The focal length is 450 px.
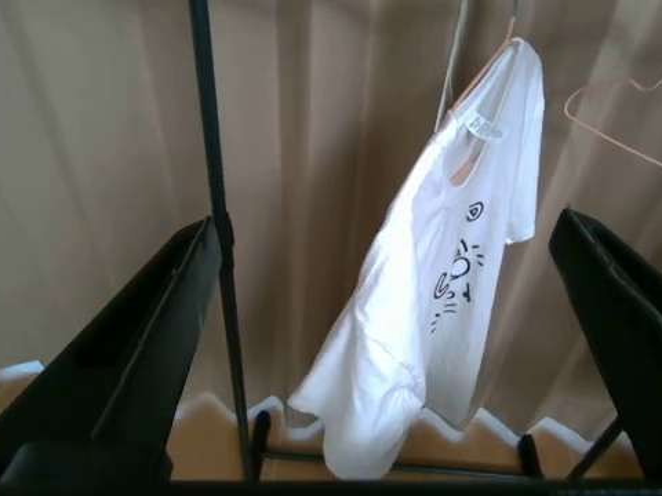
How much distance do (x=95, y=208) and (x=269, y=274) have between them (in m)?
0.361

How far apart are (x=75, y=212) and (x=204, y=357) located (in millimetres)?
499

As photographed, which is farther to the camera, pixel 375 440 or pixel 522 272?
pixel 522 272

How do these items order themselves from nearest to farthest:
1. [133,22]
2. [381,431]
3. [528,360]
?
[381,431] < [133,22] < [528,360]

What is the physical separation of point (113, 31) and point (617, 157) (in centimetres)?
81.5

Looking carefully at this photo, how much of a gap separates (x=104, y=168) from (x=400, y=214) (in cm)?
65.9

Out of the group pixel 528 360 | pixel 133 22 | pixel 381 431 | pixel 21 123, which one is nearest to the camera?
pixel 381 431

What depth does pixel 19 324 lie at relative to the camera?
1.233m

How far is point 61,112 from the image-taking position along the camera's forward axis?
76.6 centimetres

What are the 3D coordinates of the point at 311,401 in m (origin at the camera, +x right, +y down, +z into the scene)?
(-0.023, 0.186, 0.546)

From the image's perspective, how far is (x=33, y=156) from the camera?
0.847m

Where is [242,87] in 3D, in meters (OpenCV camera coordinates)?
(-0.134, -0.244, 0.693)

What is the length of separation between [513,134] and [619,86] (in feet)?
0.782

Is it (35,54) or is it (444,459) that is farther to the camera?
(444,459)

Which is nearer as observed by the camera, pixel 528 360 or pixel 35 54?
pixel 35 54

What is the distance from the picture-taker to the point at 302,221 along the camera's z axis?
0.834m

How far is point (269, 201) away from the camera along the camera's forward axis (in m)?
0.838

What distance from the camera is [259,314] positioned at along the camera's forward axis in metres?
1.058

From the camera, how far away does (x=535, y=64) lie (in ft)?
1.832

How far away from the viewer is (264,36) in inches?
25.40

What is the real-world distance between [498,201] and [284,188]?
0.369 metres

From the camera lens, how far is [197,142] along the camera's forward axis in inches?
29.79

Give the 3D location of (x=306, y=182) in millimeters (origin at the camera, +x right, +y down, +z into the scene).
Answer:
(-40, -111, 772)
